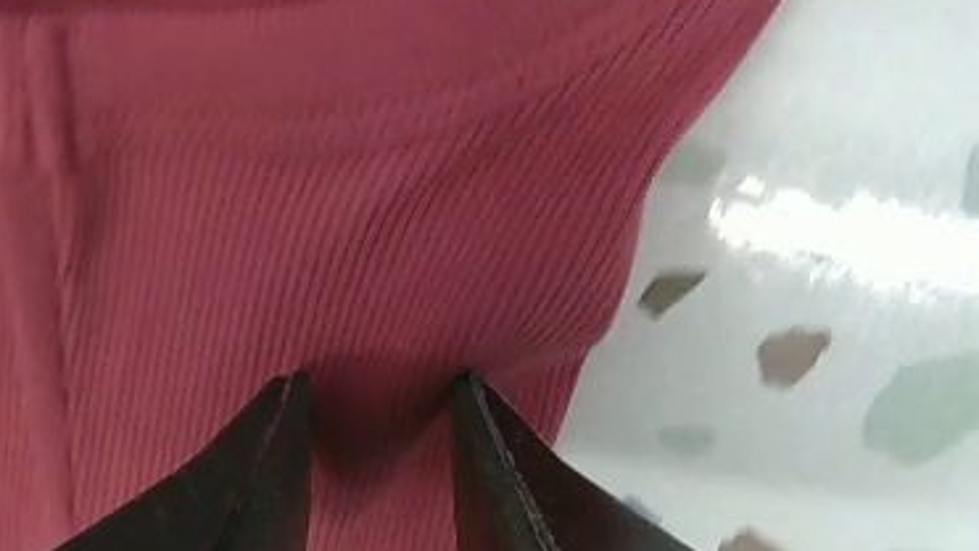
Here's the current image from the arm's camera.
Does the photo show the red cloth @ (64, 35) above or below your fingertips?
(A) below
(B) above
(B)
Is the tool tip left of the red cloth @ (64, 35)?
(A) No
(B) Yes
(A)
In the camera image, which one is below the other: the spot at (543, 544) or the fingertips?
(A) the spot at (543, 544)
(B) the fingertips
(A)
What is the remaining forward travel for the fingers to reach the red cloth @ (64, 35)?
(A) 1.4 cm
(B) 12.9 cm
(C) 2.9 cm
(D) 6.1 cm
(C)
